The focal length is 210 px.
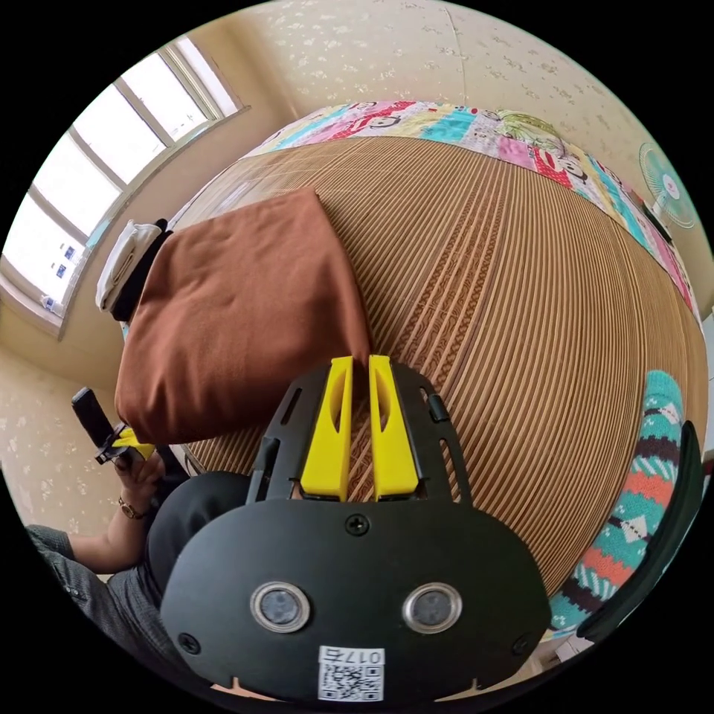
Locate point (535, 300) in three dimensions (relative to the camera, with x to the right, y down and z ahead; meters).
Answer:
(0.213, -0.073, 0.179)

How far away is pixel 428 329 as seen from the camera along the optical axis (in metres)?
0.209

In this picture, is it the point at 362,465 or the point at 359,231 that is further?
the point at 359,231

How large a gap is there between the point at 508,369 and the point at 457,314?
78 mm

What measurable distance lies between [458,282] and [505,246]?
10.5cm

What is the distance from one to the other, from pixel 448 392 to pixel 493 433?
0.059 meters

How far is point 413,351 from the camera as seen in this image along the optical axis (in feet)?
0.682

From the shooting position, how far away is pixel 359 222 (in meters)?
0.274

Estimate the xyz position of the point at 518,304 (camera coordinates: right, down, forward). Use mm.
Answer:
(186, -67, 184)

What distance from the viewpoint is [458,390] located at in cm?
18.1

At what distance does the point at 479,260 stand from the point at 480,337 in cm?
10.9

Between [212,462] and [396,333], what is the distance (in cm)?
28.6

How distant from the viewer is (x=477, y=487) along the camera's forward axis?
150 mm

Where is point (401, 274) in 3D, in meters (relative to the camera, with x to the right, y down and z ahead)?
(0.060, -0.111, 0.239)

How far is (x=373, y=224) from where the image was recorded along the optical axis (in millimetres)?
269

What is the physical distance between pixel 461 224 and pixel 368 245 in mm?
145

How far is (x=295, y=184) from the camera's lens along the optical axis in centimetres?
36.4

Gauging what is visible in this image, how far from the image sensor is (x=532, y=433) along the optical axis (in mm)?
146

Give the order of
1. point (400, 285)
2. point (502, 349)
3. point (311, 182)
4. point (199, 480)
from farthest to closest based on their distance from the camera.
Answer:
point (311, 182)
point (400, 285)
point (502, 349)
point (199, 480)

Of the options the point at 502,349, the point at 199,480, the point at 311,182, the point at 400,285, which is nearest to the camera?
the point at 199,480

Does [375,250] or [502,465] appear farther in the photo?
[375,250]

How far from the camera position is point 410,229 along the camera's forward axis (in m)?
0.256
